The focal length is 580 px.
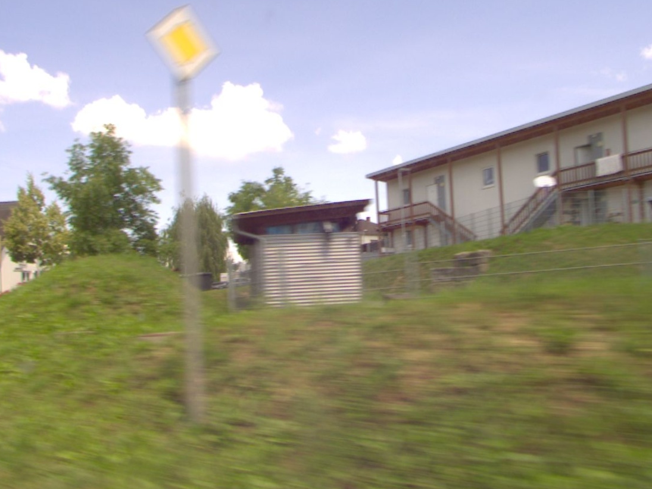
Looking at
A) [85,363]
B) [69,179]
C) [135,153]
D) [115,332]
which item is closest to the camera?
[85,363]

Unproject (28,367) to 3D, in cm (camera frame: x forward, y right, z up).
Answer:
(614, -317, -126)

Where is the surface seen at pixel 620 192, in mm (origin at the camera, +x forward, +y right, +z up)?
(29899, 14873, 2509)

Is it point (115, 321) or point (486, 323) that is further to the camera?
point (115, 321)

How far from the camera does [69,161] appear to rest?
24.5 m

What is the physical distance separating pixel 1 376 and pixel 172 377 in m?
2.31

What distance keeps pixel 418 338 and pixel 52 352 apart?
4.43 m

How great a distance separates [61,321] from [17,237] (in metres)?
34.1

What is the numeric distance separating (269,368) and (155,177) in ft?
81.6

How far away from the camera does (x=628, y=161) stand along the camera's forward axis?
28.3 meters

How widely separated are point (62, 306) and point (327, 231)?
6.10 metres

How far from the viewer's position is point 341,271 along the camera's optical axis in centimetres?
1312

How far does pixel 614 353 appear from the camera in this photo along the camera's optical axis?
11.3 ft

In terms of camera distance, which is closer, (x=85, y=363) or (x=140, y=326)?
(x=85, y=363)

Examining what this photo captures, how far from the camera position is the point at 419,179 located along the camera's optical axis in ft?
135

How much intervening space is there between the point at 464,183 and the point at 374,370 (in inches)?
1387

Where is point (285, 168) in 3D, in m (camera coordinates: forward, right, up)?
(38.45, -2.67, 4.69)

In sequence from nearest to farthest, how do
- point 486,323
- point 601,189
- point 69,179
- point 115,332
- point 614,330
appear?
point 614,330, point 486,323, point 115,332, point 69,179, point 601,189

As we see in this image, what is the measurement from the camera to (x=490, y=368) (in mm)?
3725

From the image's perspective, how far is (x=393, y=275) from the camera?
1031 inches

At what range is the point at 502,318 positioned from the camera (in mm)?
4156

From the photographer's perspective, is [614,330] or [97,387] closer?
[614,330]

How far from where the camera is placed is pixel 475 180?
37.2 m
